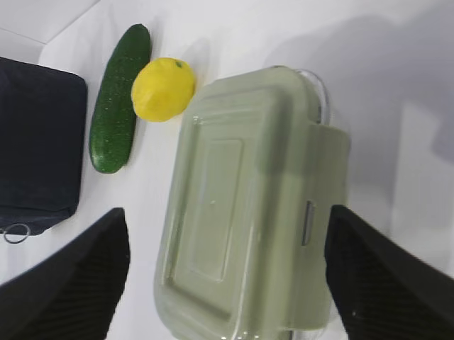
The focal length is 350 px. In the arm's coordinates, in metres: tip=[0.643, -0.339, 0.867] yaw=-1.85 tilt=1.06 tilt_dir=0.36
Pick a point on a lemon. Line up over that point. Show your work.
Lemon: pixel (164, 88)
Where the gripper would land: (276, 236)
Offset right in the image ~ -0.126 m
Offset up in the image ~ 0.136 m
Image right, in the arm's axes = (cos(yaw), sin(yaw)) = (cos(-1.85), sin(-1.85)) = (-0.276, -0.961)
Image up, in the arm's axes = (-sin(yaw), cos(yaw)) = (0.961, -0.276)
Move = offset right * image right + offset up * image up = -0.126 * (-0.276, -0.961) + 0.136 * (0.961, -0.276) = (0.165, 0.084) m
Goal = tip + move = (0.643, -0.339) + (0.165, 0.084) = (0.808, -0.255) m
Length of the move = sqrt(0.165**2 + 0.084**2) = 0.185 m
Already lined up (within 0.02 m)? 0.185 >= 0.02, so no
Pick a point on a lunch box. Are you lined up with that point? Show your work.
Lunch box: pixel (248, 178)
Where the gripper would land: (276, 236)
Offset right in the image ~ -0.012 m
Offset up in the image ~ 0.027 m
Image right, in the arm's axes = (cos(yaw), sin(yaw)) = (cos(-1.85), sin(-1.85)) = (-0.276, -0.961)
Image up, in the arm's axes = (-sin(yaw), cos(yaw)) = (0.961, -0.276)
Move = offset right * image right + offset up * image up = -0.012 * (-0.276, -0.961) + 0.027 * (0.961, -0.276) = (0.029, 0.004) m
Goal = tip + move = (0.643, -0.339) + (0.029, 0.004) = (0.672, -0.335) m
Length of the move = sqrt(0.029**2 + 0.004**2) = 0.029 m
Lined up (within 0.02 m)? 0.029 >= 0.02, so no
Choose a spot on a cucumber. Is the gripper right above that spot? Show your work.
Cucumber: pixel (119, 109)
Where the gripper would land: (276, 236)
Offset right in the image ~ -0.227 m
Offset up in the image ~ 0.159 m
Image right, in the arm's axes = (cos(yaw), sin(yaw)) = (cos(-1.85), sin(-1.85)) = (-0.276, -0.961)
Image up, in the arm's axes = (-sin(yaw), cos(yaw)) = (0.961, -0.276)
Move = offset right * image right + offset up * image up = -0.227 * (-0.276, -0.961) + 0.159 * (0.961, -0.276) = (0.215, 0.174) m
Goal = tip + move = (0.643, -0.339) + (0.215, 0.174) = (0.858, -0.165) m
Length of the move = sqrt(0.215**2 + 0.174**2) = 0.277 m
Lined up (within 0.02 m)? 0.277 >= 0.02, so no
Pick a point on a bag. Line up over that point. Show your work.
Bag: pixel (35, 149)
Where the gripper would land: (276, 236)
Offset right in the image ~ -0.380 m
Offset up in the image ~ 0.149 m
Image right, in the arm's axes = (cos(yaw), sin(yaw)) = (cos(-1.85), sin(-1.85)) = (-0.276, -0.961)
Image up, in the arm's axes = (-sin(yaw), cos(yaw)) = (0.961, -0.276)
Move = offset right * image right + offset up * image up = -0.380 * (-0.276, -0.961) + 0.149 * (0.961, -0.276) = (0.248, 0.324) m
Goal = tip + move = (0.643, -0.339) + (0.248, 0.324) = (0.891, -0.015) m
Length of the move = sqrt(0.248**2 + 0.324**2) = 0.408 m
Already lined up (within 0.02 m)? 0.408 >= 0.02, so no
